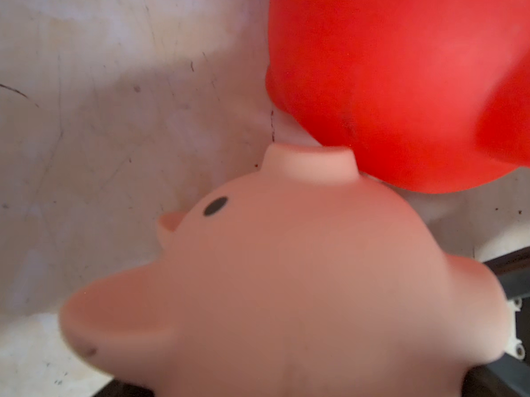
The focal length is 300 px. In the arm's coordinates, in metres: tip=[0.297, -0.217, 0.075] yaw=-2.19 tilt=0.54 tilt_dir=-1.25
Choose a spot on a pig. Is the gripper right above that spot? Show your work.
Pig: at (439, 43)
Going straight down, the gripper lands at: (261, 298)
Gap right in the image ≈ 0.025 m
Gap up in the image ≈ 0.086 m
Image right, in the arm's axes = (cos(yaw), sin(yaw)) = (cos(-2.19), sin(-2.19)) = (-0.580, -0.814)
Image up, in the arm's axes = (-sin(yaw), cos(yaw)) = (0.814, -0.580)
Move = gap right × image right + gap up × image up = 0.025 × (-0.580, -0.814) + 0.086 × (0.814, -0.580) = (0.056, -0.070) m
Target = tip + move = (0.297, -0.217) + (0.056, -0.070) = (0.353, -0.287) m
Distance to move = √(0.056² + (-0.070)²) = 0.090 m
Lined up (within 0.02 m)? 0.090 ≥ 0.02, so no
